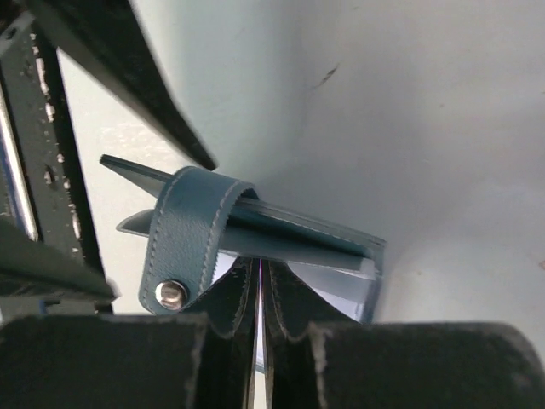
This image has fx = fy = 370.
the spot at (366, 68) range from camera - 15 cm.
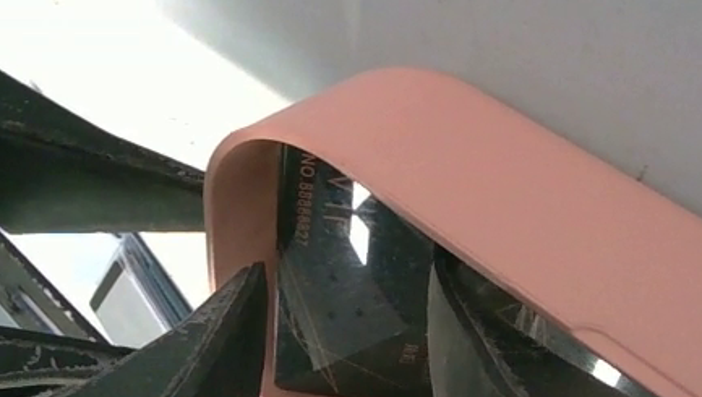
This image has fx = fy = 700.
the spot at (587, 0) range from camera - 12 cm.
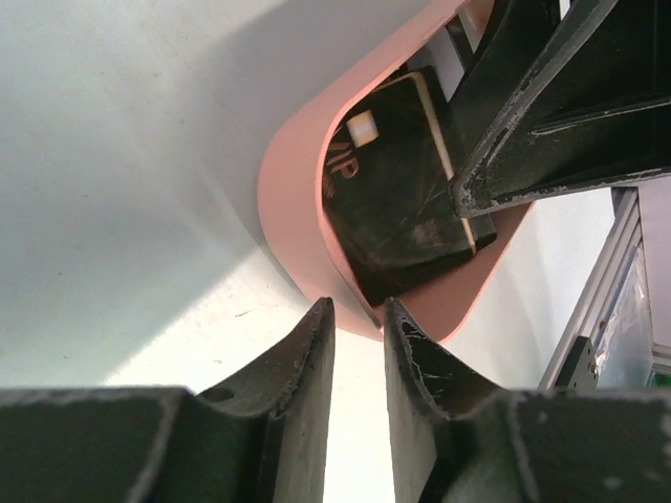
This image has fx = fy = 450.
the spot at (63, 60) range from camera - 12 cm.
